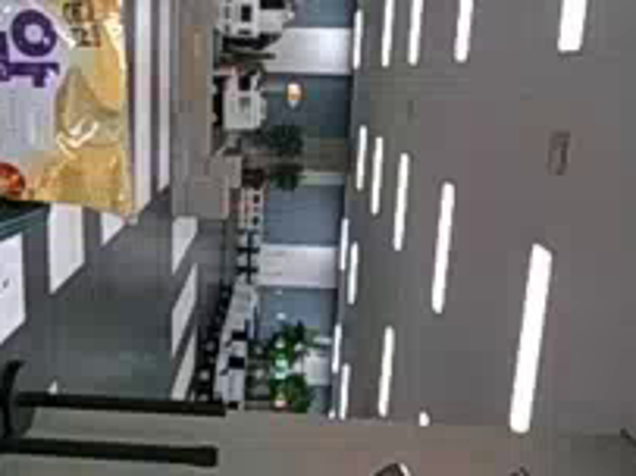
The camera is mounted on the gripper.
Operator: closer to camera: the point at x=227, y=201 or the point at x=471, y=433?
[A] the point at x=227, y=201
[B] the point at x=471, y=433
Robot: B
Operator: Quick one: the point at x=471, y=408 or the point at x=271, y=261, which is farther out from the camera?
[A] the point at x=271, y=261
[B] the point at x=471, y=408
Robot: A
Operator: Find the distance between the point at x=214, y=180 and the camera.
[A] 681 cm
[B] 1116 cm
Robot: A
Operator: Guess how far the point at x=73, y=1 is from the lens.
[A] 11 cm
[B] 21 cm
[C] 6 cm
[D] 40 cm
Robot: D
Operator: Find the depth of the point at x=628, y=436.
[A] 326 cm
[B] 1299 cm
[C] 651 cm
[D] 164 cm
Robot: A
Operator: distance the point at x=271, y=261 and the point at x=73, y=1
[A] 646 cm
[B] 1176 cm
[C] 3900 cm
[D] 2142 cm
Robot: B
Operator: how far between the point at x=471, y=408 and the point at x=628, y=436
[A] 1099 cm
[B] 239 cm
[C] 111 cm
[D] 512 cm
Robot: B
